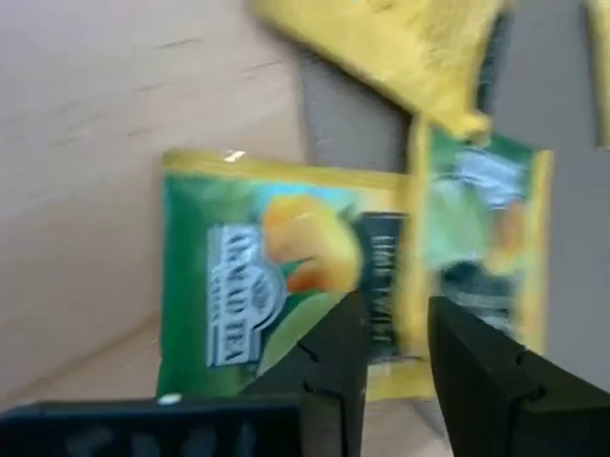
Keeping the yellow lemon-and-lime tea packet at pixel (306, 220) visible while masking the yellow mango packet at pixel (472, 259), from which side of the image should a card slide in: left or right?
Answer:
right
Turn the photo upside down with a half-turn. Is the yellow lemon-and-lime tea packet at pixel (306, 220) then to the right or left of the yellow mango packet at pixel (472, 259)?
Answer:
right
